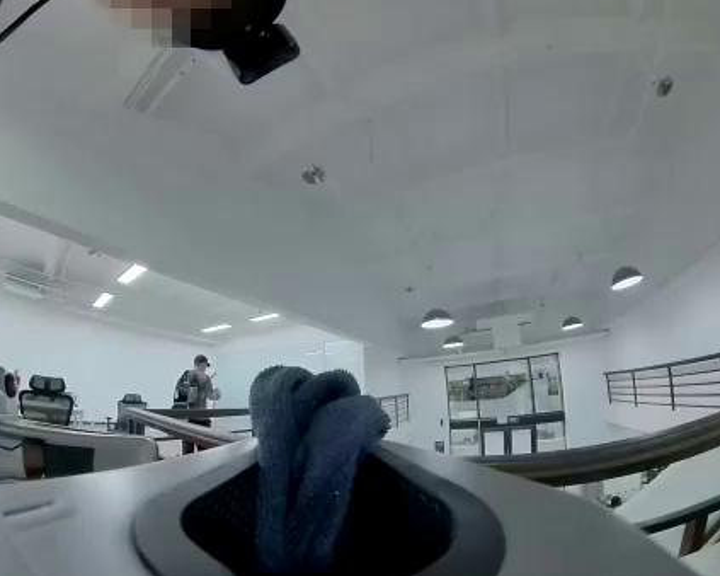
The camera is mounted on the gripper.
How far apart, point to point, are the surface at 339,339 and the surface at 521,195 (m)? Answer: 4.26 meters.
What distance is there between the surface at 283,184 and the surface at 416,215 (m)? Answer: 1.77 meters.
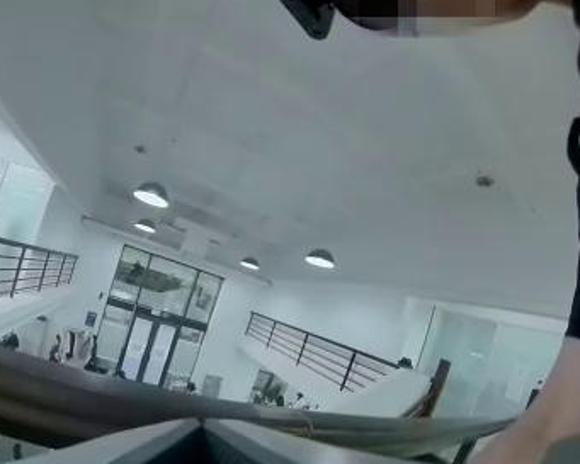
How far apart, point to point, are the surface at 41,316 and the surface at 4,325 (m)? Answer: 3.94 meters.
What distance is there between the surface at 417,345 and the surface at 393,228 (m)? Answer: 2.26 meters.
